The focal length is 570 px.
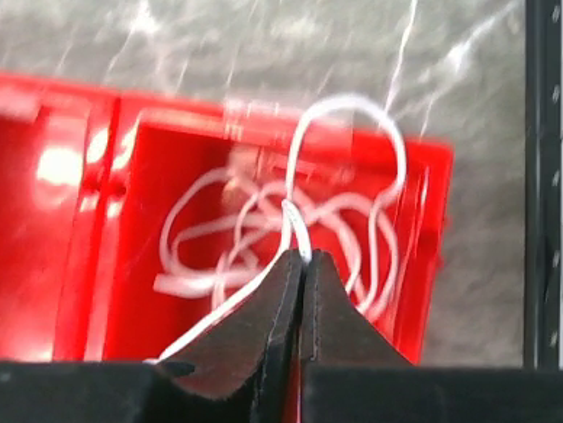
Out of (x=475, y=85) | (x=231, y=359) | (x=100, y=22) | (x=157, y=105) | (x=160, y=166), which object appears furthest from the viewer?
(x=100, y=22)

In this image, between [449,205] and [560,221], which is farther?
[449,205]

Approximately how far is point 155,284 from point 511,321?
6.52 inches

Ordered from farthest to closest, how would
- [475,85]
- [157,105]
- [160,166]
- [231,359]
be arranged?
[475,85] → [160,166] → [157,105] → [231,359]

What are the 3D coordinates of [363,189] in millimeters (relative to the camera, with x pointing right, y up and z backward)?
(37, 10, -256)

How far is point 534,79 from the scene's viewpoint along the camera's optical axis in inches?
9.50

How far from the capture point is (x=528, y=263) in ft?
0.814

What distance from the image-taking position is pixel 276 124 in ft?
0.651

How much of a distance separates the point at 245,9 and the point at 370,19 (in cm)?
6.1

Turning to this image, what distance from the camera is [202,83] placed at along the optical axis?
0.928ft

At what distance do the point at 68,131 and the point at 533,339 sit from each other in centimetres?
24.2

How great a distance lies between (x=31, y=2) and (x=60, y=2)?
0.015 meters

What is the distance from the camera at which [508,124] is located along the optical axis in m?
0.263

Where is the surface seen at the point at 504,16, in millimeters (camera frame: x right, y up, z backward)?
(106, 93, -261)

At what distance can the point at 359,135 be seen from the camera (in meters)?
0.196

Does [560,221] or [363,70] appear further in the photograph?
[363,70]

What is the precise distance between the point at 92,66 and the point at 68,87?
0.087 meters

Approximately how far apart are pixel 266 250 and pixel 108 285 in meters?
0.085

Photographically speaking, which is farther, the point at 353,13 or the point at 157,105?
the point at 353,13

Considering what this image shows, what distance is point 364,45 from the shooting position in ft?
0.889

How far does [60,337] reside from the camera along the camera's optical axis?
212 millimetres

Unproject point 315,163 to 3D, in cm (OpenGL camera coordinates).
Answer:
(1.6, 2.2, -25.9)

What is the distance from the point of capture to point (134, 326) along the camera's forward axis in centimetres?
22.8
